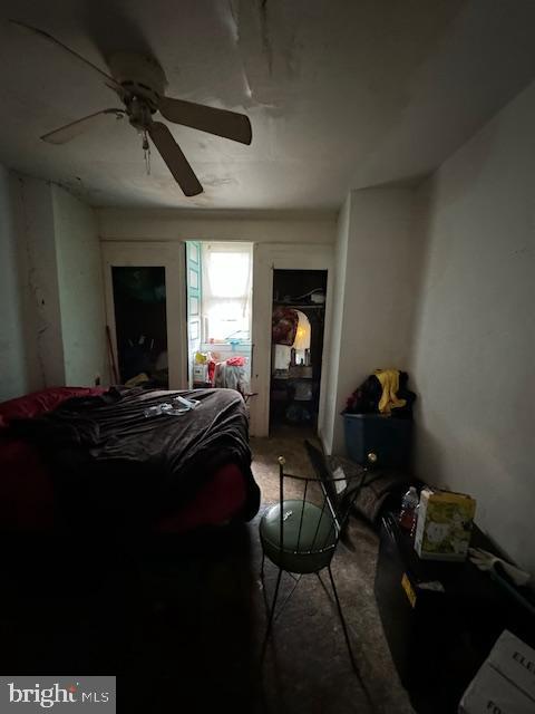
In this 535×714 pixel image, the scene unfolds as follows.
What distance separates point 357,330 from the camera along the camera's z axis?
2.33 meters

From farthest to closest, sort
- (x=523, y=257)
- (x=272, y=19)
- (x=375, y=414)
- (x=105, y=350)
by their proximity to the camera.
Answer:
(x=105, y=350), (x=375, y=414), (x=523, y=257), (x=272, y=19)

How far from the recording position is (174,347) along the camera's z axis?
302 cm

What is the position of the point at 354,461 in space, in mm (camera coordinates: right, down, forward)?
(756, 900, 2240)

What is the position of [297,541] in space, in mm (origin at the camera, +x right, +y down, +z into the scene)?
(137, 854, 1201)

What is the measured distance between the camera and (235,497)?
1.33 meters

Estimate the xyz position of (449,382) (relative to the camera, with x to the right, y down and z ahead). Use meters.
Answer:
(1.15, 0.16, 1.64)

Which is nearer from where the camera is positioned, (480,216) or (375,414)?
(480,216)

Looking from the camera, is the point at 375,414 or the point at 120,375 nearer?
the point at 375,414

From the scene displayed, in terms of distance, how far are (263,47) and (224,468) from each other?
6.06 feet

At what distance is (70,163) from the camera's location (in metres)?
1.91

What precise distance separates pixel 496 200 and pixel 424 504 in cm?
152

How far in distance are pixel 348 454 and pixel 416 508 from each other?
3.68 ft

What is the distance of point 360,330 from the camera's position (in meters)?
2.33

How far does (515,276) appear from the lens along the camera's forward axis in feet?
3.92

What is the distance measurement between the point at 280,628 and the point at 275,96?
251 cm

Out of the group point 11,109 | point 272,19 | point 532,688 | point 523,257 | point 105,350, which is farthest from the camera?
point 105,350

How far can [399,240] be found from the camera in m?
2.20

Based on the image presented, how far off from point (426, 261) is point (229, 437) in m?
1.92

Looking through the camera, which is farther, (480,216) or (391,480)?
(391,480)

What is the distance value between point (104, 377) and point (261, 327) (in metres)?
1.93

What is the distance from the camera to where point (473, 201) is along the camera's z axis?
1.49 meters

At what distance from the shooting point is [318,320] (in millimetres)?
3076
